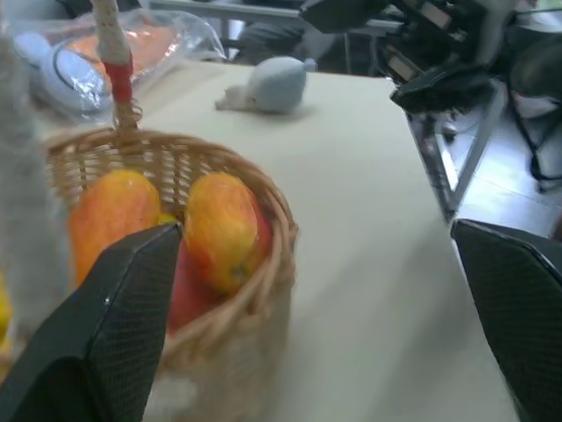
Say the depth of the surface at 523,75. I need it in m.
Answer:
The camera is 0.282 meters from the surface at 523,75.
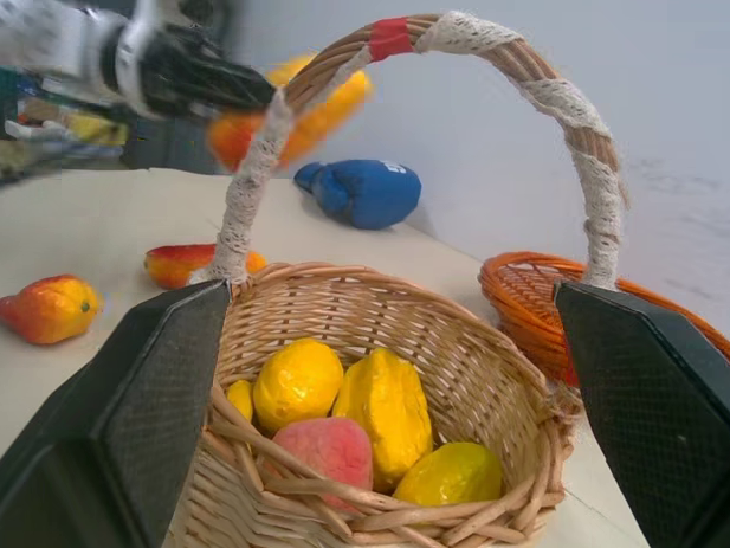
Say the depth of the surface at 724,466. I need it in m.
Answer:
The camera is 0.058 meters from the surface at 724,466.
